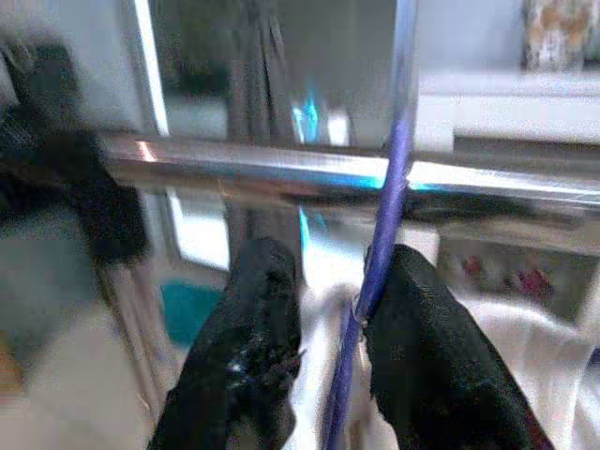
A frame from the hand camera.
Are the camera and the shiny metal rail at pixel column 310, row 170 separated by more than 20 cm?
No.

dist the shiny metal rail at pixel column 310, row 170 to pixel column 471, row 317? Give it in centimetres.
Approx. 6.7 cm.

depth of pixel column 471, row 317
Give it in centimetres.
Approx. 6.7 cm.

